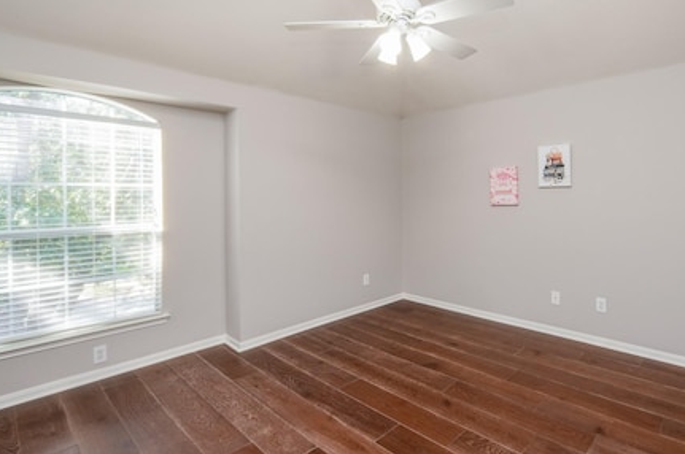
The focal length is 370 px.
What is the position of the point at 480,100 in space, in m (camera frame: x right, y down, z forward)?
(1.57, -1.42, 3.90)

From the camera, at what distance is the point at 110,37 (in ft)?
8.78

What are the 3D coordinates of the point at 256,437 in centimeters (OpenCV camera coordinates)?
(-47, 121, 230)

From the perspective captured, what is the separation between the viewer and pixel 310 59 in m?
3.33

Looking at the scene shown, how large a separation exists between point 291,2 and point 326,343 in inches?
114

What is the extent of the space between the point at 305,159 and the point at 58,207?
6.70 ft

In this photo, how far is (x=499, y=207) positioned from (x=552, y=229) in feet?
1.95

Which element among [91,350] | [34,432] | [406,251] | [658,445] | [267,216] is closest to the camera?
[658,445]

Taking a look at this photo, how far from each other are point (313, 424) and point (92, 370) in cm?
187

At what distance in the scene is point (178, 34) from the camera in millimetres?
2772

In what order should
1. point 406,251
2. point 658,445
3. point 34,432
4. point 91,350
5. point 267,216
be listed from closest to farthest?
point 658,445 → point 34,432 → point 91,350 → point 267,216 → point 406,251

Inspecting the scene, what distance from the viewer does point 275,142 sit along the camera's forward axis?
147 inches

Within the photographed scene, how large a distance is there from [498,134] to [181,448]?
3.76 meters

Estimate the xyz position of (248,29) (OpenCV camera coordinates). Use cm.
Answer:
(-68, -151, 284)

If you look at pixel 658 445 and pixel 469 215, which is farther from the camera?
pixel 469 215

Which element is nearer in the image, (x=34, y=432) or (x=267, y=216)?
(x=34, y=432)

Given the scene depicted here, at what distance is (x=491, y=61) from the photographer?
3230 mm

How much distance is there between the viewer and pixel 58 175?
9.62 feet

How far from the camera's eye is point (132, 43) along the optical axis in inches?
109

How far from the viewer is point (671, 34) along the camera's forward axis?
2.37 metres

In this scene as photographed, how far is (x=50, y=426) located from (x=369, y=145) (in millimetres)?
3660

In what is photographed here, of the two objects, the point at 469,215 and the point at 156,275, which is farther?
the point at 469,215

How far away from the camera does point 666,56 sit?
101 inches
